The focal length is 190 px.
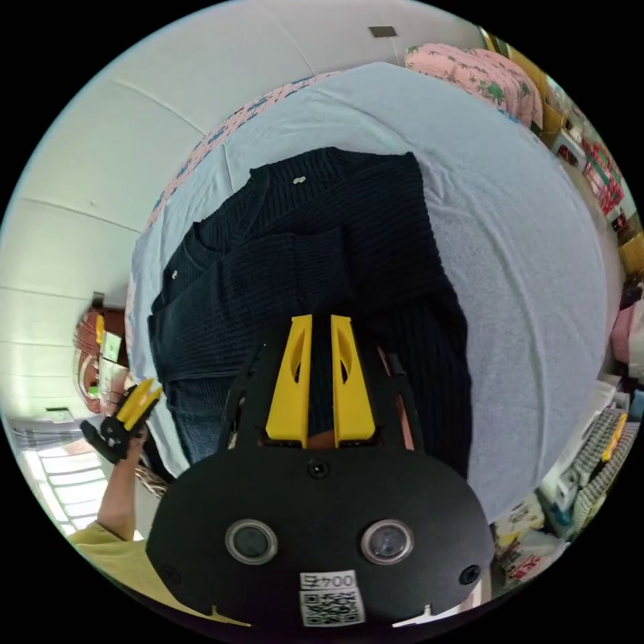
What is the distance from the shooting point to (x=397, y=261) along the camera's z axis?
17.6 cm

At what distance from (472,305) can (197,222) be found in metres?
0.541

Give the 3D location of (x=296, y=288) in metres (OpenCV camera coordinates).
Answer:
(-0.031, -0.045, 0.217)

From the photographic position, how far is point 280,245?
0.737 ft

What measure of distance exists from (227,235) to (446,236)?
0.345 m

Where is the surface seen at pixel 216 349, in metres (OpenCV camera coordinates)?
(-0.166, 0.036, 0.261)

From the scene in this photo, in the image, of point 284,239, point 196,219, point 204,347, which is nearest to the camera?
point 284,239

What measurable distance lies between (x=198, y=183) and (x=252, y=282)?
0.477 m

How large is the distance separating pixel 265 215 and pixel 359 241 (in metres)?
0.167

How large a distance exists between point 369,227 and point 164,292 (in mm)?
483

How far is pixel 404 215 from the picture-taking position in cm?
17.2

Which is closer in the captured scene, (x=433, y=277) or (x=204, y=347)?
(x=433, y=277)

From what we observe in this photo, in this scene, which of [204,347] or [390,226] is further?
[204,347]

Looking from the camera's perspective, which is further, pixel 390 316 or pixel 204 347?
pixel 204 347

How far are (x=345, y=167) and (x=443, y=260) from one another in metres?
0.186

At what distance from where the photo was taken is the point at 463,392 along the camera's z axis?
0.505 feet

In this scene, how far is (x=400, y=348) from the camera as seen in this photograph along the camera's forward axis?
182mm

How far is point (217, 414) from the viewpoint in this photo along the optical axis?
279 mm

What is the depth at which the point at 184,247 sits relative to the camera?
340mm

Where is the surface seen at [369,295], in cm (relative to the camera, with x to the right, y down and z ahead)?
(4.9, -3.2, 18.8)

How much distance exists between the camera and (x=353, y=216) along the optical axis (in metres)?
0.197

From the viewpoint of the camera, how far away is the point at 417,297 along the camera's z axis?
0.560 feet

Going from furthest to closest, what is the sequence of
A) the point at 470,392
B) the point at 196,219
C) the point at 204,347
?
the point at 196,219
the point at 204,347
the point at 470,392
